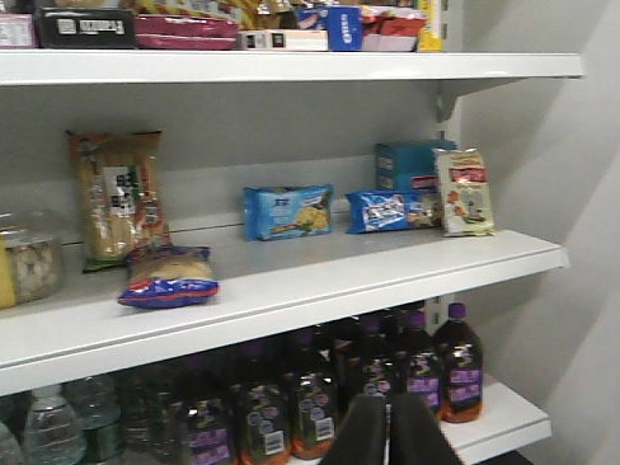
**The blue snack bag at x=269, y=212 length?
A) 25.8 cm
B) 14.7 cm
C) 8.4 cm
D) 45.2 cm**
B

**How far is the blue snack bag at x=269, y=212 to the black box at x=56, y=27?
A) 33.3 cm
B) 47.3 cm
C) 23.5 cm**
B

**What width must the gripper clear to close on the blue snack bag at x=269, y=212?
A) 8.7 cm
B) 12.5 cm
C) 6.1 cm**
A

